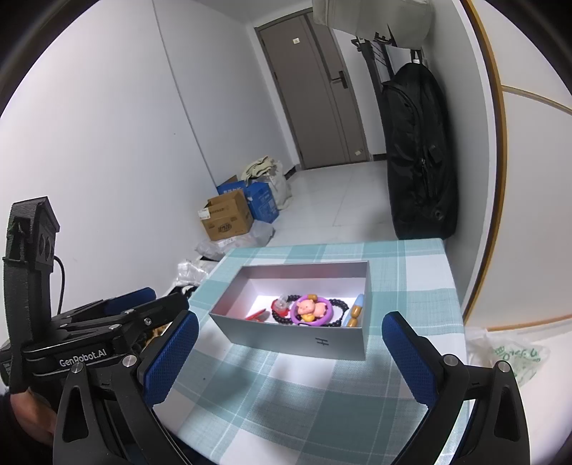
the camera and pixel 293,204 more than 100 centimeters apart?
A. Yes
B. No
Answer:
A
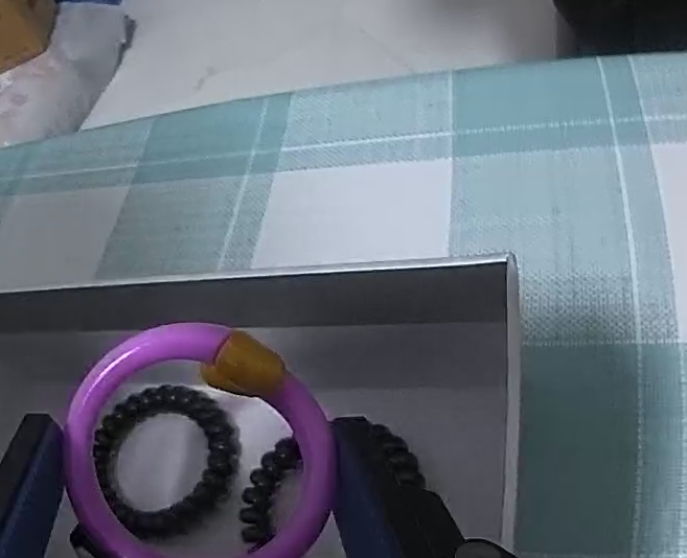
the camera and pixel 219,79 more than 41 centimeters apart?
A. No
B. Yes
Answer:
B
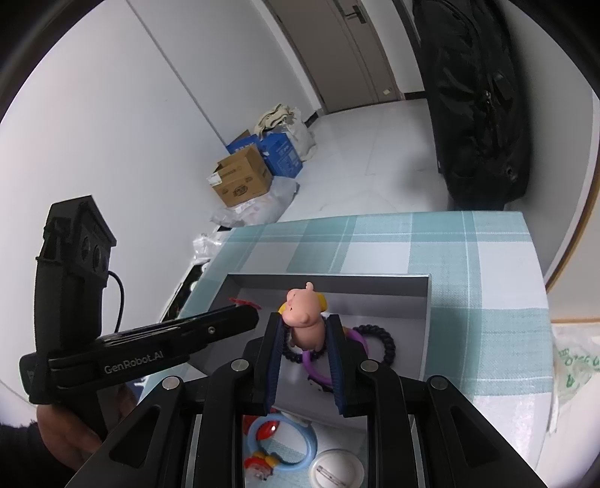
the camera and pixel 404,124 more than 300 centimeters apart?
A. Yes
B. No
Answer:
B
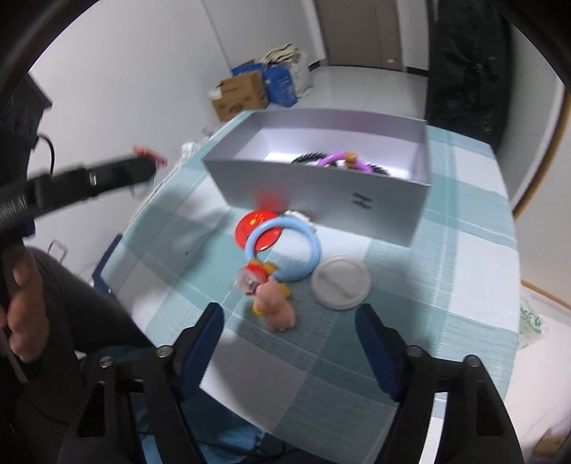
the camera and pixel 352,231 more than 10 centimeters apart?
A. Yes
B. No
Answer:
A
